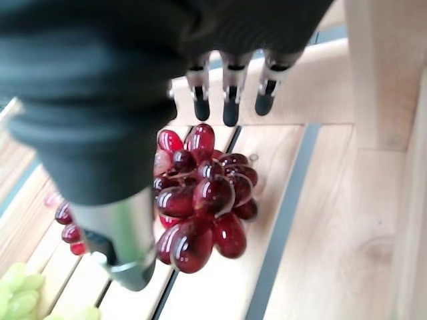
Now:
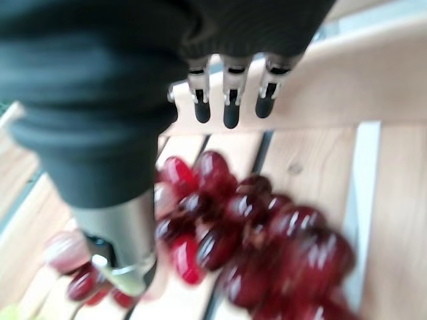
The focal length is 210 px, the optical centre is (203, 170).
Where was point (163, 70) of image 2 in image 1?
on the gripper
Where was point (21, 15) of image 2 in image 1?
on the gripper
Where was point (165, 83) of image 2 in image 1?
on the gripper
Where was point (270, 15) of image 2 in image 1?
on the gripper
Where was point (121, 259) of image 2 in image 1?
on the gripper
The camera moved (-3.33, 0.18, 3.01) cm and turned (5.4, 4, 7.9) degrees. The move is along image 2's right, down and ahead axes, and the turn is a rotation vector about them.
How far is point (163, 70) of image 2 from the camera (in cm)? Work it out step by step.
In image 1: it moves with the camera, so can't triangulate
Estimated depth ≈ 5.2 cm
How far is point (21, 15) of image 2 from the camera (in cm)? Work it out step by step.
In image 1: it moves with the camera, so can't triangulate
Estimated depth ≈ 3.6 cm
